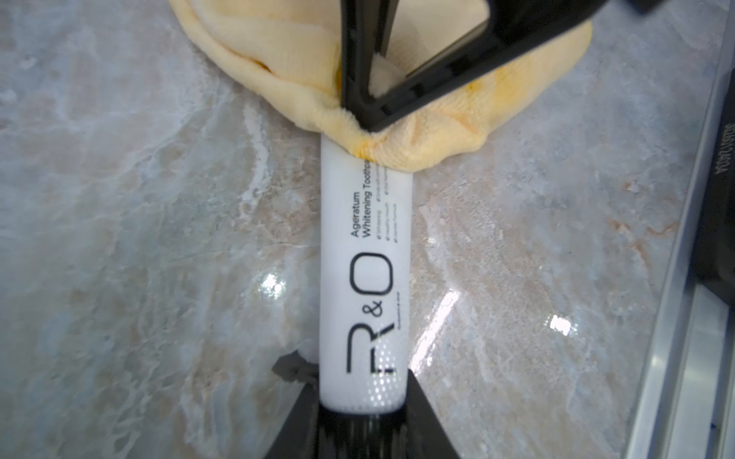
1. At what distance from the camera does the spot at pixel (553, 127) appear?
15.5 centimetres
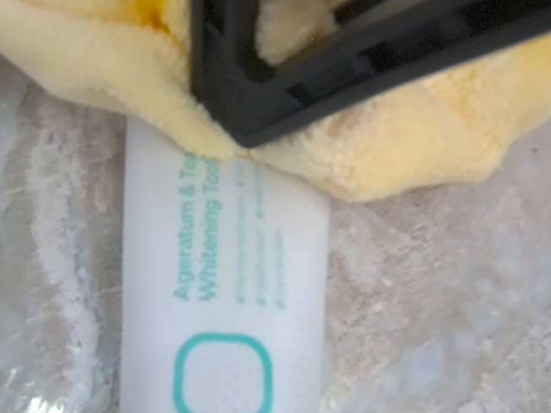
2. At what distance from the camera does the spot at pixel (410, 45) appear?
7.9 centimetres
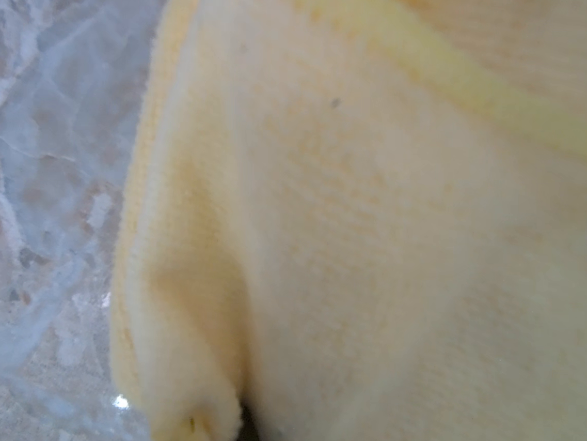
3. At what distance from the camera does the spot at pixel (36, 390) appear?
11.1 centimetres
